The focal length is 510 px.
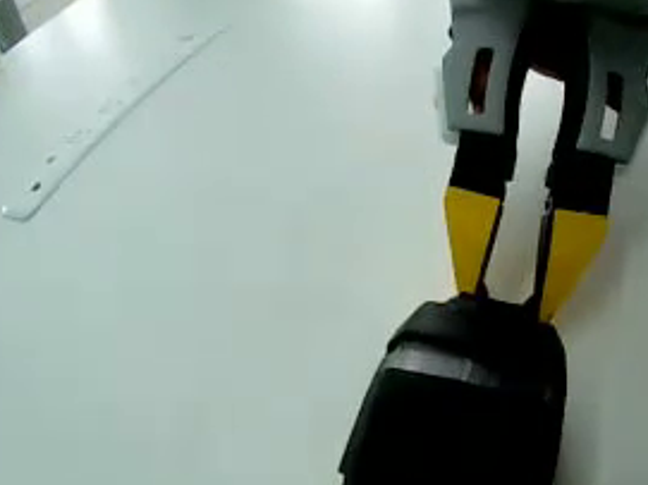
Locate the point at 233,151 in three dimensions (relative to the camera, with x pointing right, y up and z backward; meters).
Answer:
(-0.062, 0.061, -0.333)

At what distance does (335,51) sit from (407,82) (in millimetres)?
92

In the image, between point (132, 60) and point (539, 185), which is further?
point (132, 60)

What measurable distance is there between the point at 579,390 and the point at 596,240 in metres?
0.060

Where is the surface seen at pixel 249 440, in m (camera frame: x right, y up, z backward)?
(-0.033, -0.078, -0.191)

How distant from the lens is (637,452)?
5.79 inches

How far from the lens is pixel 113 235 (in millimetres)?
303

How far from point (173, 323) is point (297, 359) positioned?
0.072m

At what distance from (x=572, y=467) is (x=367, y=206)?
0.544 feet

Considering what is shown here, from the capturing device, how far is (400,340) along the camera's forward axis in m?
0.108

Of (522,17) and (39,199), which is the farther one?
(39,199)

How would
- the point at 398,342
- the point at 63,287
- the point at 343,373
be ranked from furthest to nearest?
1. the point at 63,287
2. the point at 343,373
3. the point at 398,342

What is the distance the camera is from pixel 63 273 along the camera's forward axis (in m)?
0.291

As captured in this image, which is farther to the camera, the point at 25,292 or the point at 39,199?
the point at 39,199

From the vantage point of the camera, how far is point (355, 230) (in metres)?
0.256

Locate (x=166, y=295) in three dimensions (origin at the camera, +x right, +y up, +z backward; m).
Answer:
(-0.084, -0.026, -0.256)

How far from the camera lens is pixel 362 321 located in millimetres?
218

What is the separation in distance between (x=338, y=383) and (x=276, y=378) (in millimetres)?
27

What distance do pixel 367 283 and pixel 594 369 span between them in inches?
4.25

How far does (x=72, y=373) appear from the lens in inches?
9.29

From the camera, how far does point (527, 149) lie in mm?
275

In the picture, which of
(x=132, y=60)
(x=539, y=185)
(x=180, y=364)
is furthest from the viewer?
(x=132, y=60)

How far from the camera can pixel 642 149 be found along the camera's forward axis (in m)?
0.258
